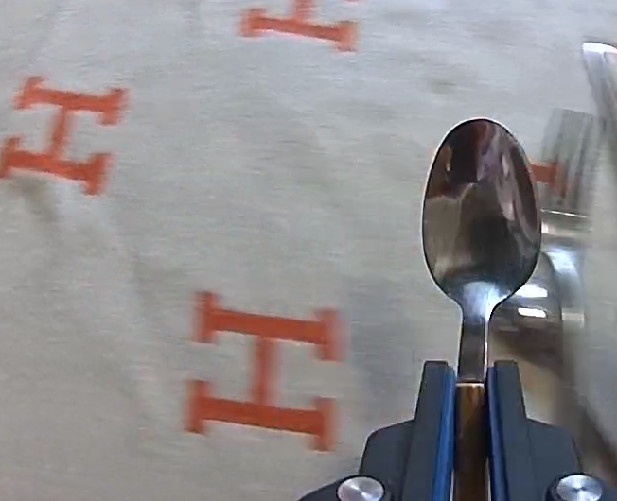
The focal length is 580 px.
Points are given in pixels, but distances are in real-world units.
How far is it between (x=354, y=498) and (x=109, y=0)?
22.7 cm

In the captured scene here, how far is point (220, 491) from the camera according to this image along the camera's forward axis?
168 mm

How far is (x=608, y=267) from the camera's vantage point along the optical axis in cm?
20.0

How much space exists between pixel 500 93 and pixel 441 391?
0.159 meters

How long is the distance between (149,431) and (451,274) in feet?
0.345

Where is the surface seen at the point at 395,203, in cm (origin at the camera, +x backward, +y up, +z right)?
(-20.4, 1.7, 3.1)

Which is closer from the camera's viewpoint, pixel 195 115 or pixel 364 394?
pixel 364 394

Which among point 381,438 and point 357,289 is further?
point 357,289

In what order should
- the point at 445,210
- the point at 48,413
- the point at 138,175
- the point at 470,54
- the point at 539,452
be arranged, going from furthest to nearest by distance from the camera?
the point at 470,54 → the point at 138,175 → the point at 48,413 → the point at 445,210 → the point at 539,452

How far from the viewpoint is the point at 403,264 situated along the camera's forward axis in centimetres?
19.6

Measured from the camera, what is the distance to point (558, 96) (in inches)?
8.93

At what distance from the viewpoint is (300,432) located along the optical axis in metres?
0.175

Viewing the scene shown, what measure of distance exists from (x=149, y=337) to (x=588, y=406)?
149 millimetres

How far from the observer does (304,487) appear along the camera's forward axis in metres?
0.169

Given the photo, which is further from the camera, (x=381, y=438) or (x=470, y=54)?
(x=470, y=54)

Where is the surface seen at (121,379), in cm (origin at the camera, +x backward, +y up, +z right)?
(-17.8, -4.1, -6.2)

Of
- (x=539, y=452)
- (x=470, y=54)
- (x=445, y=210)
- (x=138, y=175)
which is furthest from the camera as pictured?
(x=470, y=54)

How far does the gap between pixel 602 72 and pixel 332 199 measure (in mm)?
144

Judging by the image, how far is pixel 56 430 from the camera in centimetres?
17.0

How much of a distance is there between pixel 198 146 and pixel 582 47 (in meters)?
0.179

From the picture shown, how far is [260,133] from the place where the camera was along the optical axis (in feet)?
0.692

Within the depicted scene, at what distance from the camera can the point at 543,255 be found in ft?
0.656

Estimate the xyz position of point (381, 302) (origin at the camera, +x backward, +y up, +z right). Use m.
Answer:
(-0.191, -0.017, 0.024)
